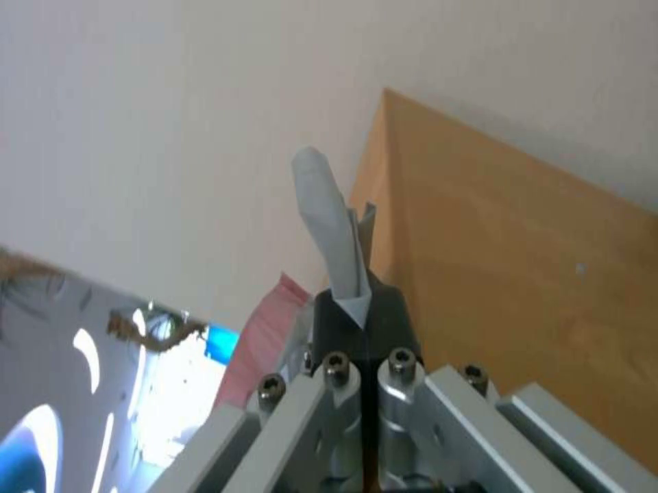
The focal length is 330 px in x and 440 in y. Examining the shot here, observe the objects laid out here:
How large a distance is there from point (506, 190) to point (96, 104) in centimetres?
50.5

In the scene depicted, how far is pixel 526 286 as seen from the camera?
0.714 feet

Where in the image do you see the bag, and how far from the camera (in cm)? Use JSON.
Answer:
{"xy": [329, 222], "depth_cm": 12.1}

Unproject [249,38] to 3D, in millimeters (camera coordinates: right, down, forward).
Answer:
(-94, -187, 393)

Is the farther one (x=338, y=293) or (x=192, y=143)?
(x=192, y=143)

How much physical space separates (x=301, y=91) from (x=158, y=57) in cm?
17.9

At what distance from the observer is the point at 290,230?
0.511 m

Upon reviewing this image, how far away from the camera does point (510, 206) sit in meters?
0.288

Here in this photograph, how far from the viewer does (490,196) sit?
0.287 metres

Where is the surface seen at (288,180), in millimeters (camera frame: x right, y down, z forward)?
(-58, -73, 472)

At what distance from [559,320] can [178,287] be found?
0.556 meters

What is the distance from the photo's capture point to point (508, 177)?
0.330 metres

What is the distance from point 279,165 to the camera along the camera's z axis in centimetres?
46.4

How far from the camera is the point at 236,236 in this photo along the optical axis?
525 mm

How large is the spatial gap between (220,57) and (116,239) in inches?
12.13

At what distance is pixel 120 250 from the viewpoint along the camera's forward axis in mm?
556

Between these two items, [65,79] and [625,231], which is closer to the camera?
[625,231]

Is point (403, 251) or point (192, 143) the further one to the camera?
point (192, 143)
